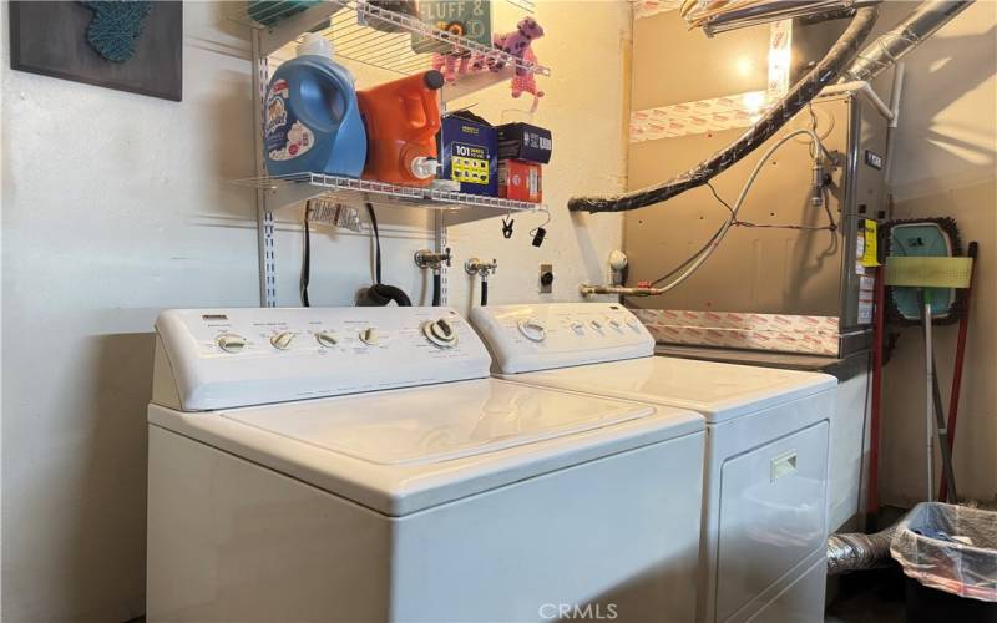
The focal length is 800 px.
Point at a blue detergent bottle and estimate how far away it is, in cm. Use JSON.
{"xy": [313, 116], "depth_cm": 151.4}
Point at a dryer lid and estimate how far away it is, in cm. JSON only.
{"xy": [688, 384], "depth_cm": 170.1}
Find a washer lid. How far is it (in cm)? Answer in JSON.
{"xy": [433, 439], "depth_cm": 122.0}
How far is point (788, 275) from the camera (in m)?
2.372
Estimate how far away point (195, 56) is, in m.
1.581
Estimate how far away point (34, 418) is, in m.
1.416
